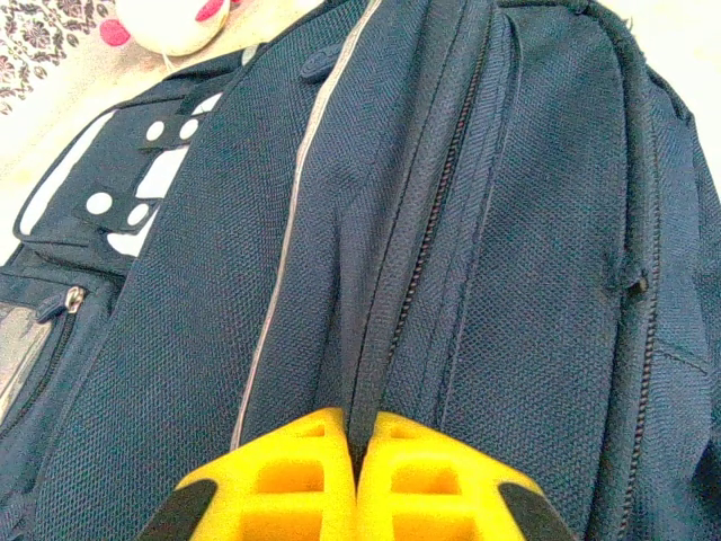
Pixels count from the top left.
**I'd like to know which is nearer the camera: the surface at (424, 428) or the surface at (550, 229).**
The surface at (424, 428)

**Tell me how far into the scene the surface at (637, 271) sits, measured from the camera.**
~4.0 in

**Let me know the depth of the surface at (350, 161).**
~5.1 in

**what is distance of the surface at (536, 326) to the camera**
~4.0 in

**At what distance from the camera does the surface at (60, 37) appear?**
~20.5 in

**Is the surface at (675, 35) less than 8.2 in from the camera?**
Nope

